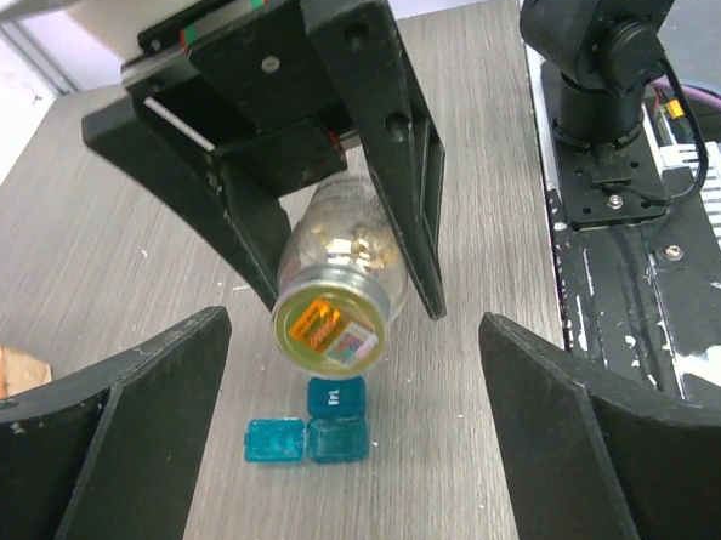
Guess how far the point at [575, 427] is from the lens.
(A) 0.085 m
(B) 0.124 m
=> A
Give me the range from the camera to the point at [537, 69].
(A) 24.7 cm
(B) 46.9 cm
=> B
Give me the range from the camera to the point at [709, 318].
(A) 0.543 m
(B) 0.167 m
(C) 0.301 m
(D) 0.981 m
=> C
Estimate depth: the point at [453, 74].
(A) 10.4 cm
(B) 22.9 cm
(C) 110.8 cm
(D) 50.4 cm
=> D
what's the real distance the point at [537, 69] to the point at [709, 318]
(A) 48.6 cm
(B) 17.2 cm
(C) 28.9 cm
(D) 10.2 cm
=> C
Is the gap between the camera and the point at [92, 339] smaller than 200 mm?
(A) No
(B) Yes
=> A
